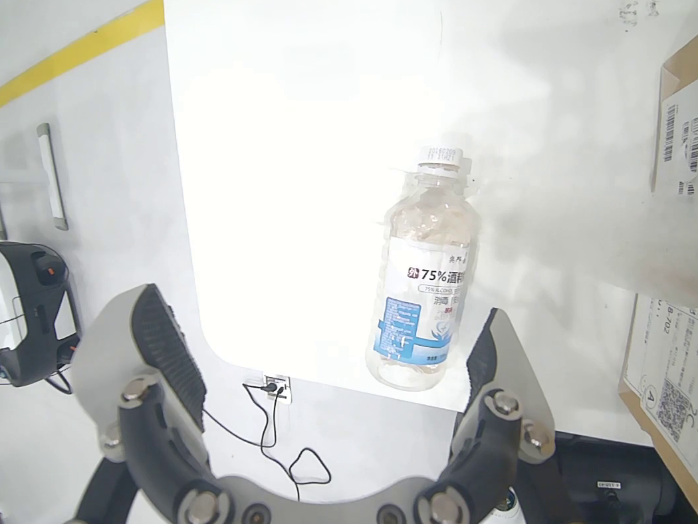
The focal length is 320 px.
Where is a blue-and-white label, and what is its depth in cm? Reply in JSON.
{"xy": [425, 276], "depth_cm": 21.9}
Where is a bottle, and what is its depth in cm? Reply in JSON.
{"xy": [431, 227], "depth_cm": 21.2}
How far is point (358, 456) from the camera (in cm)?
108.2
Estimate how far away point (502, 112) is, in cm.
22.5
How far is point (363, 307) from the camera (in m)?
0.308
